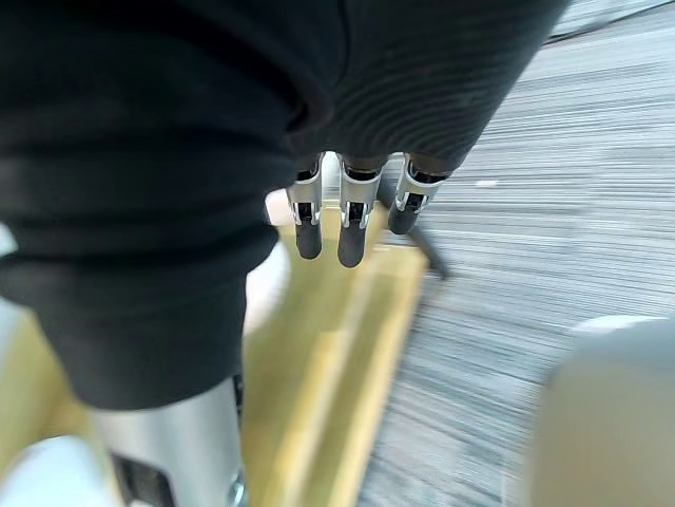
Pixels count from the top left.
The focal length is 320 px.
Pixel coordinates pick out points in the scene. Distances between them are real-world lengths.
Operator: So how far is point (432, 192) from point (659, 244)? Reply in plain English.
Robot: Around 53.3 centimeters.
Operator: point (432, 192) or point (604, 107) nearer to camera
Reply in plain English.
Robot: That's point (432, 192).
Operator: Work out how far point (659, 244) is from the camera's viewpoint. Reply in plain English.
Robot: Maybe 44.2 centimeters.
